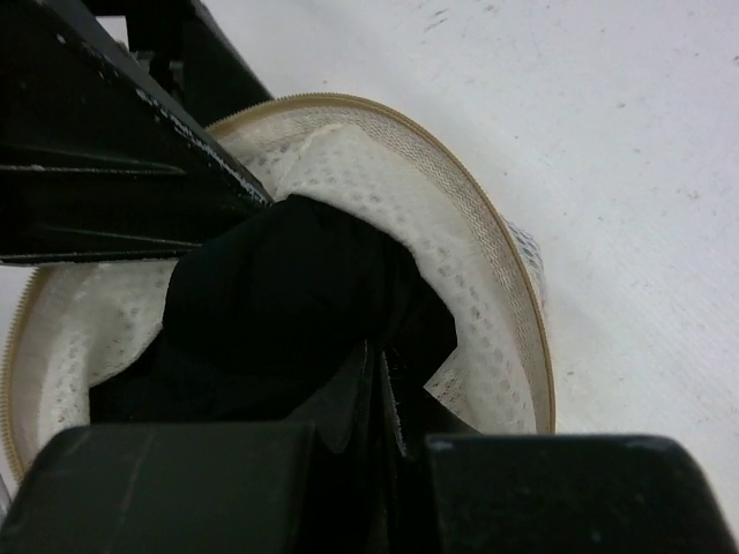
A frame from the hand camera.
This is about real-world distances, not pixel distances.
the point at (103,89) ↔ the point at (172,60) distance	3.3 in
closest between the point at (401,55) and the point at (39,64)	the point at (39,64)
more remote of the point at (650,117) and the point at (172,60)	the point at (650,117)
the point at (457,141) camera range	11.9 in
